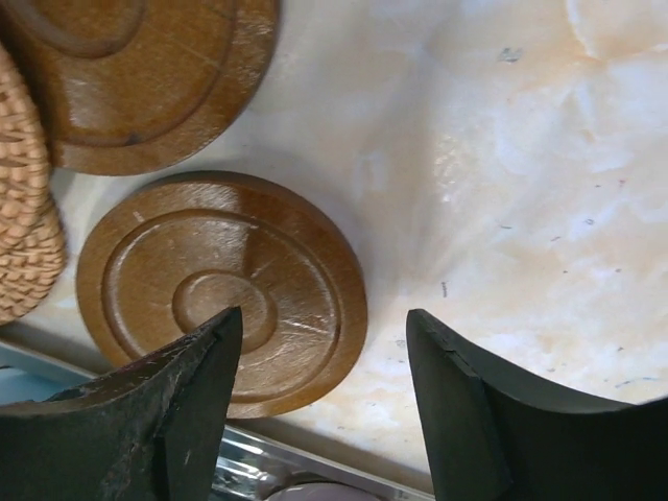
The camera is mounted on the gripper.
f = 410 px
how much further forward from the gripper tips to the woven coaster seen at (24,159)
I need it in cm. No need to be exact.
2 cm
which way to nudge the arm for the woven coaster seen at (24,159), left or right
left
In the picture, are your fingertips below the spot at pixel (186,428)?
no
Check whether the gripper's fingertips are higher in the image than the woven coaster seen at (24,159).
no
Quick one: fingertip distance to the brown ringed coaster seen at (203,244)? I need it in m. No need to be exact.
0.05 m
